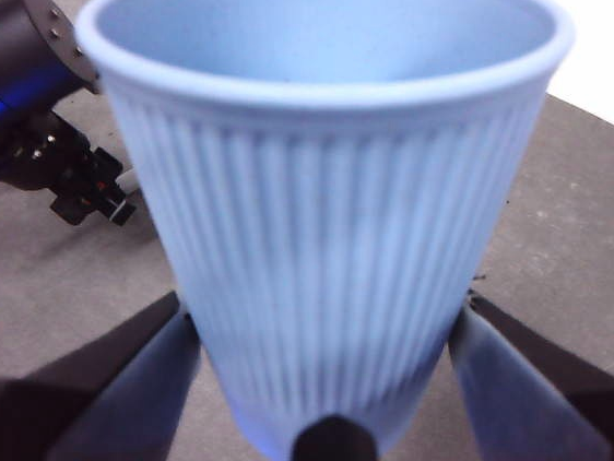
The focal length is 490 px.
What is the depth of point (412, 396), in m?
0.11
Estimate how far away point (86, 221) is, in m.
0.46
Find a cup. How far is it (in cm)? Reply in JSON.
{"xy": [329, 200], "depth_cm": 6.2}
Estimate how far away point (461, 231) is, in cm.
7.4
